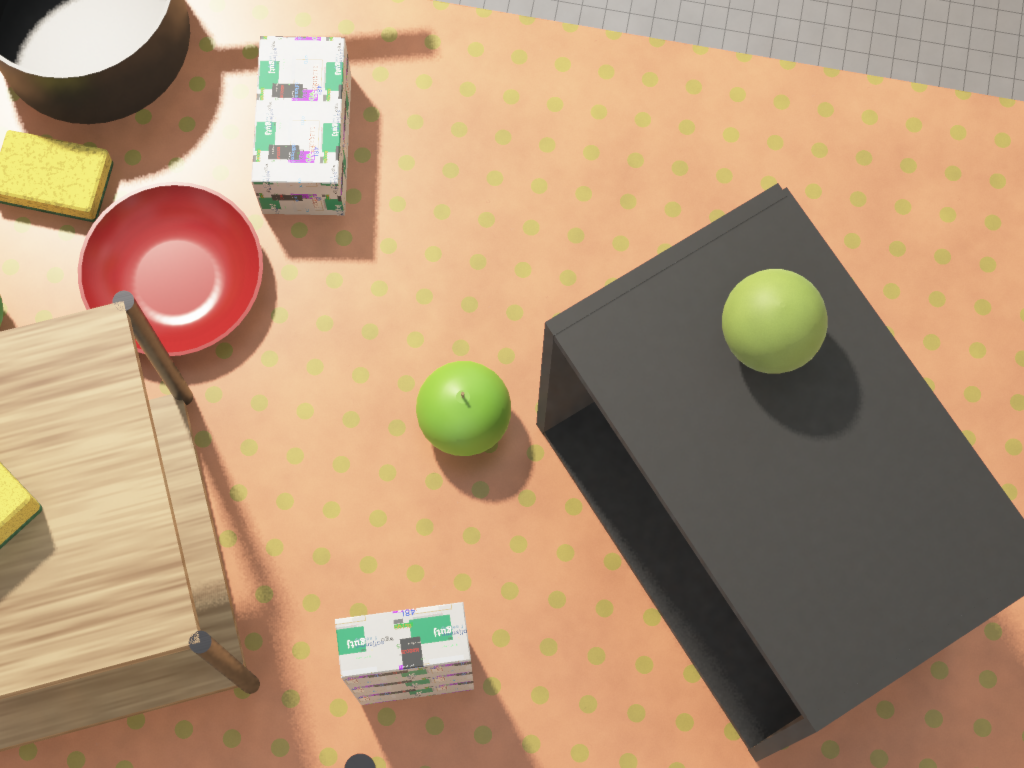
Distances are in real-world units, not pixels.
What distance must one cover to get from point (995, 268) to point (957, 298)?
0.138ft

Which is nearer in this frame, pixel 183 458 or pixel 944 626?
pixel 944 626

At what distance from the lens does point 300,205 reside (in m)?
1.464

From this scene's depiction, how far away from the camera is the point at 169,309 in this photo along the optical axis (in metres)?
1.457

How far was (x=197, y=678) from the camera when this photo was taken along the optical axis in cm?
136.5

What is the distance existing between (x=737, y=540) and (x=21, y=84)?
2.331ft

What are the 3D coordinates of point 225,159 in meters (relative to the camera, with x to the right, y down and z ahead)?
(-0.239, -0.187, 1.498)

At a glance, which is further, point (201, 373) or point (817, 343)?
point (201, 373)

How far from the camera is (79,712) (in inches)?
53.45

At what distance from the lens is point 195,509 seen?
1401 millimetres

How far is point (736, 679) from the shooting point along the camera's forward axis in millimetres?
1373

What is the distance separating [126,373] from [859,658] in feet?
1.676

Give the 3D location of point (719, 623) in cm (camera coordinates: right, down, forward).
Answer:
(16.0, 18.5, 138.5)

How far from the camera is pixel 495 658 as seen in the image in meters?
1.387

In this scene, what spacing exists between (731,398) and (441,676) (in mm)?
294

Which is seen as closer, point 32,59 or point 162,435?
point 162,435

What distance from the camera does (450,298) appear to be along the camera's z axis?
4.810 feet
